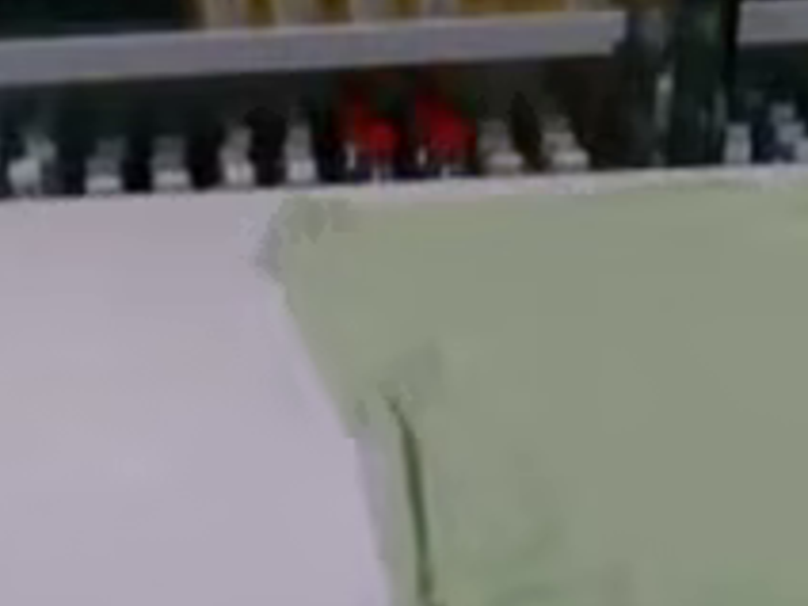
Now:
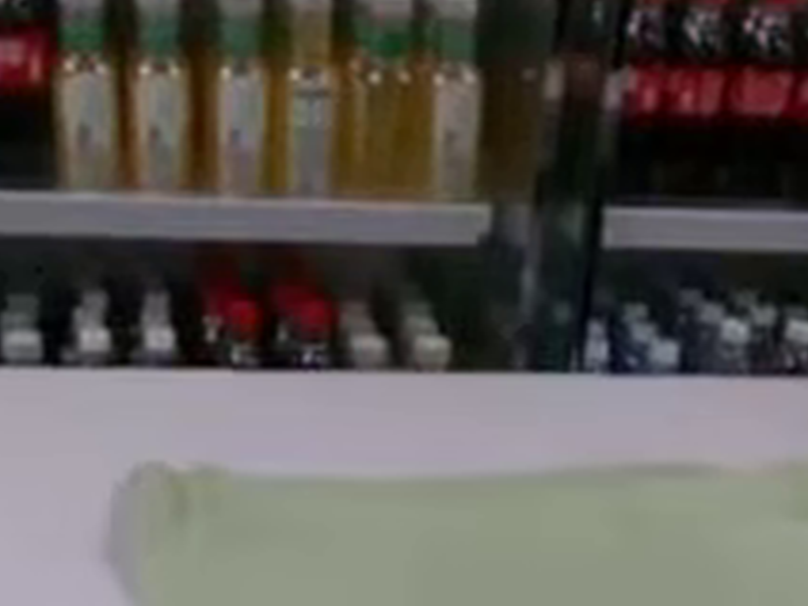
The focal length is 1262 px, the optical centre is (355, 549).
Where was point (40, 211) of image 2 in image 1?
[181, 51]
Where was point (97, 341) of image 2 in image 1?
[242, 176]
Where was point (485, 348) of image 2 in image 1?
[623, 159]
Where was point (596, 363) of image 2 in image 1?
[739, 167]
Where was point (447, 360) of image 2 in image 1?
[586, 173]
